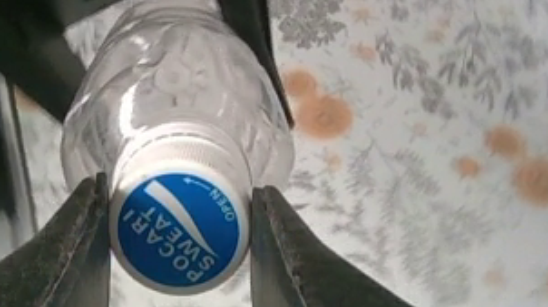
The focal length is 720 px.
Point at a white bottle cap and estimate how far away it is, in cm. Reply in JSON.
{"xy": [180, 200], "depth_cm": 13.2}
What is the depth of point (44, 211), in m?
0.596
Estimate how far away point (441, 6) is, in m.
0.652
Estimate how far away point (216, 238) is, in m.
0.109
